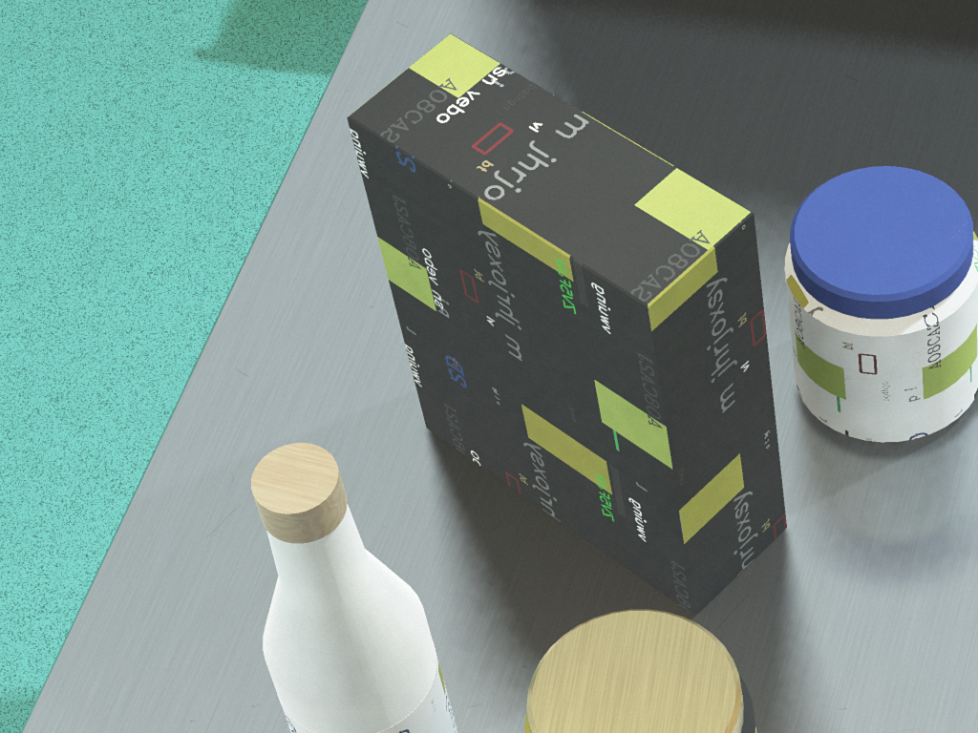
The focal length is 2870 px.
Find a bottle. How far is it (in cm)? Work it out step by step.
Pixel: (340, 612)
Edge pixels: (267, 618), (402, 580)
Apparent span = sqrt((402 - 267)^2 + (618 - 580)^2) = 140 px
Physical span ≈ 5.0 cm
Depth = focal length * physical span / apparent span = 2870 * 5.0 / 140 = 102.5 cm
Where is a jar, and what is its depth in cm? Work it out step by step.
Pixel: (883, 303)
Edge pixels: (881, 166), (881, 441)
Apparent span = 441 - 166 = 275 px
Physical span ≈ 11.7 cm
Depth = focal length * physical span / apparent span = 2870 * 11.7 / 275 = 122.1 cm
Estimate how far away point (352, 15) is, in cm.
267.8
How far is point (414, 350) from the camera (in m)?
1.224
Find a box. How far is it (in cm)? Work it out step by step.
Pixel: (578, 318)
Edge pixels: (357, 157), (779, 453)
Apparent span = sqrt((779 - 357)^2 + (453 - 157)^2) = 515 px
Physical span ≈ 20.8 cm
Depth = focal length * physical span / apparent span = 2870 * 20.8 / 515 = 115.9 cm
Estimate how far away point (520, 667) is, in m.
1.184
